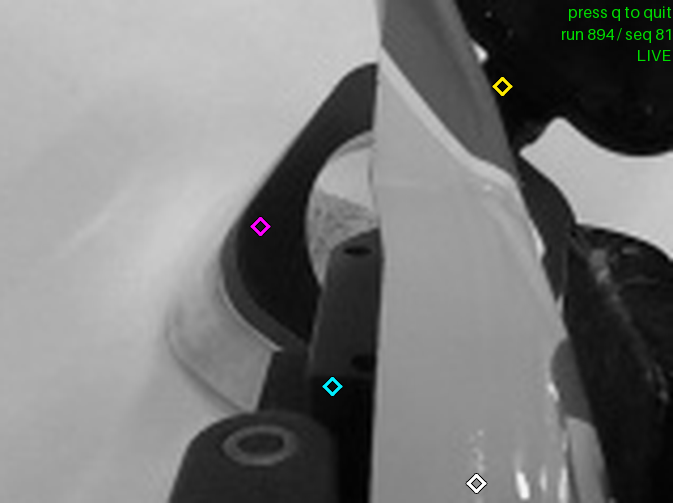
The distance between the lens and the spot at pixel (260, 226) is 20.2cm.
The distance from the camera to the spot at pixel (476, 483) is 7.7cm.
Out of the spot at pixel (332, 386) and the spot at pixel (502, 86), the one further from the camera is the spot at pixel (502, 86).
